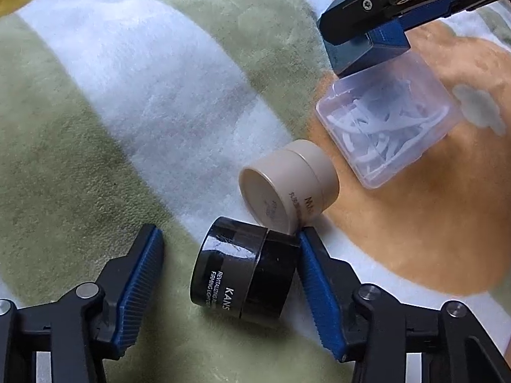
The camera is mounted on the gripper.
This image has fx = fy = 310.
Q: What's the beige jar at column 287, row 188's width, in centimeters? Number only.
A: 4.0
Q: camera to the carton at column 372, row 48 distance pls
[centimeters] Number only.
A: 13.9
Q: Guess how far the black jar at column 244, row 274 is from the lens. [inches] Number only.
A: 3.7
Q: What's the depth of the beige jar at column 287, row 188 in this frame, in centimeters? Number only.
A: 11.0
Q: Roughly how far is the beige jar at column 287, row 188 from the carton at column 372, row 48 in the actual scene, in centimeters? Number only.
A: 8.9
